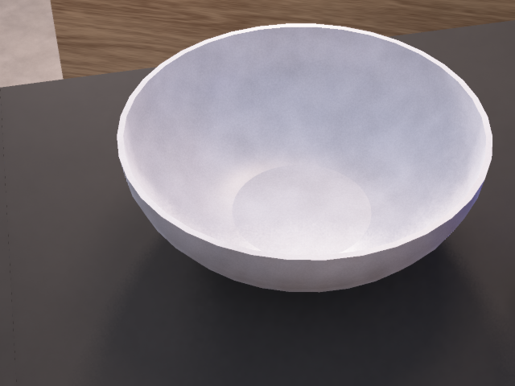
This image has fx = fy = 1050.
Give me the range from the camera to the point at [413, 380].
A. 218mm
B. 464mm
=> B
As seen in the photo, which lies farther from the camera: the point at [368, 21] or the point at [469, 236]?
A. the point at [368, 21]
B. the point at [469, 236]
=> A
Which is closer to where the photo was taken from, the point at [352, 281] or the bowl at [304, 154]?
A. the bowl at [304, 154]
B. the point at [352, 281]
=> B
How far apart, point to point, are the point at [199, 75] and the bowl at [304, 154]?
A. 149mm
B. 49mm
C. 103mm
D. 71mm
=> D
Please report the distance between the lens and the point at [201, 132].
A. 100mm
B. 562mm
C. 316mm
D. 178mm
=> B
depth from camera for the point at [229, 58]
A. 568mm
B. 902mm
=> A
